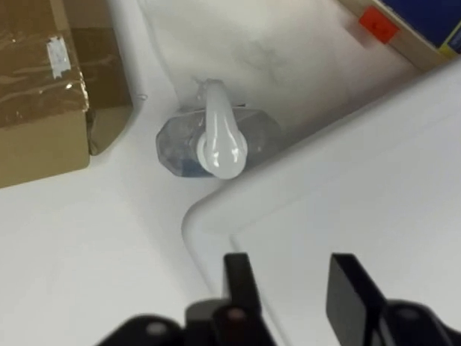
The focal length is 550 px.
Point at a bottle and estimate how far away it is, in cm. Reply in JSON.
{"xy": [222, 141], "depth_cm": 25.0}
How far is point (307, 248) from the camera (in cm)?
31.5
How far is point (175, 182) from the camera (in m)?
0.432
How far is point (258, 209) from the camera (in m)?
0.308
